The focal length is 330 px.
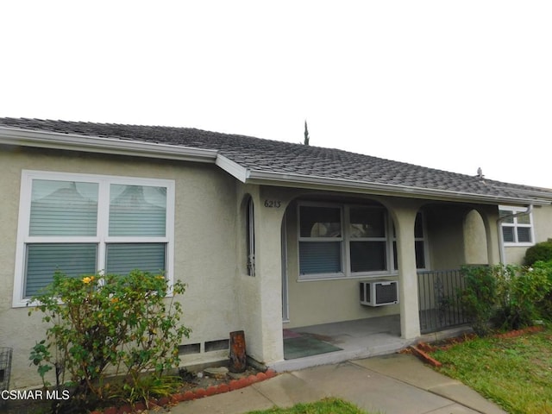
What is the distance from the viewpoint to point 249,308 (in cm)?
496

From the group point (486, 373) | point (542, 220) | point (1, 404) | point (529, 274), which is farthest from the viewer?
point (542, 220)

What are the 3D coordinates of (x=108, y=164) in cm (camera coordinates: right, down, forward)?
(-234, -60, 461)

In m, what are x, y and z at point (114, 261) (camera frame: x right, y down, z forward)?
(-2.23, 0.75, 4.55)

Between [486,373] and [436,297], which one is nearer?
[486,373]

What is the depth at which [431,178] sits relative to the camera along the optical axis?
7367mm

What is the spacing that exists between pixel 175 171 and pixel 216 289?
1.93m

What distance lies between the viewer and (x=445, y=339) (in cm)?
613

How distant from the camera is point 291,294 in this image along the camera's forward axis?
22.0 ft

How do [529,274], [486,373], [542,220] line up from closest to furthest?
[486,373]
[529,274]
[542,220]

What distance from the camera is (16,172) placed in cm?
411

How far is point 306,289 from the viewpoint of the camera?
6848 millimetres

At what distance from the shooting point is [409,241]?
19.8ft

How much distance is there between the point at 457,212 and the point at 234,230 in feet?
19.6

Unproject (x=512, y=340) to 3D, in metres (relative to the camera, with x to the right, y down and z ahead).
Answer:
(4.36, 2.46, 6.09)

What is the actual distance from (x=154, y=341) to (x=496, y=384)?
4.38 metres

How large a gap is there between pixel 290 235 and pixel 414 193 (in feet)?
8.22

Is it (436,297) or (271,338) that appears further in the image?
(436,297)

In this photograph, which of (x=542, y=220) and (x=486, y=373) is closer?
(x=486, y=373)

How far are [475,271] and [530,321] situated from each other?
6.50 feet

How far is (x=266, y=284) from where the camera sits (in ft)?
15.4

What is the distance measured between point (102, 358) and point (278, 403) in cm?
202

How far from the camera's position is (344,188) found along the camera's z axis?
5.03m
